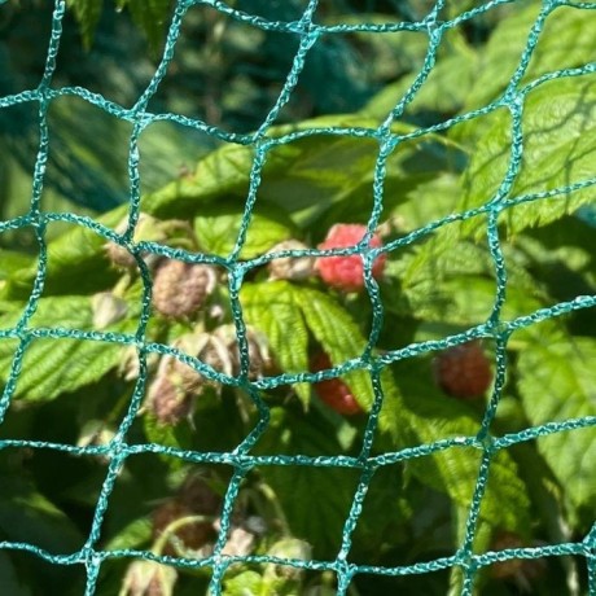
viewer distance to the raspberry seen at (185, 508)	586 millimetres
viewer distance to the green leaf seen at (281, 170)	613 millimetres
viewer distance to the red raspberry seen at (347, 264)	586 millimetres
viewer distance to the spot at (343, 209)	623 millimetres
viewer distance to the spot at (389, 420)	575 millimetres
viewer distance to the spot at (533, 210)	568 millimetres
